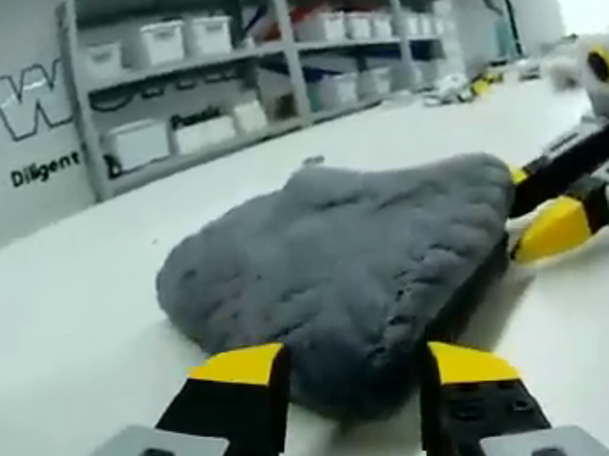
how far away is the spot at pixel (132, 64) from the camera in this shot Around 6.7 feet
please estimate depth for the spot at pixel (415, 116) Around 3.2 feet
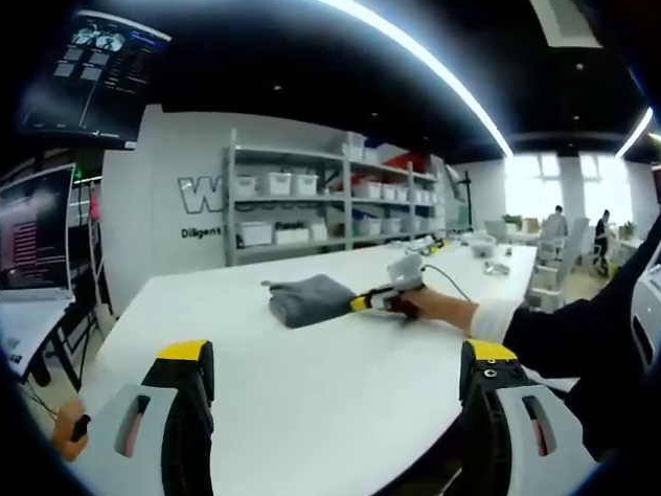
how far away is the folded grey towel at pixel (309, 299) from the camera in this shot Around 1.7 feet
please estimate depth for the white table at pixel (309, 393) Around 0.8 feet
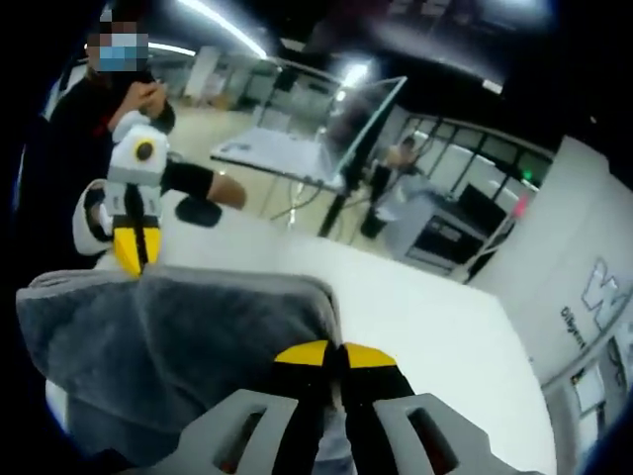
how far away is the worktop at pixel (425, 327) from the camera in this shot Around 1.2 feet
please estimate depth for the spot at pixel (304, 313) Around 0.4 feet
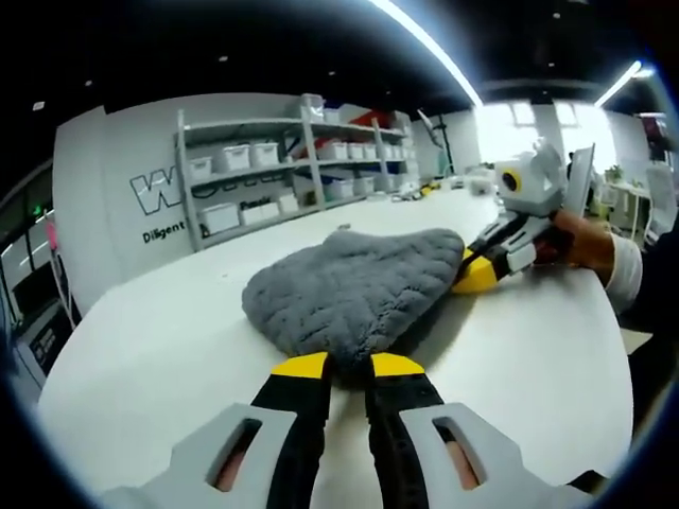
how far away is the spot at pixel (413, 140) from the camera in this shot Around 15.6 feet
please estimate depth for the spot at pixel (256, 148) Around 6.6 feet
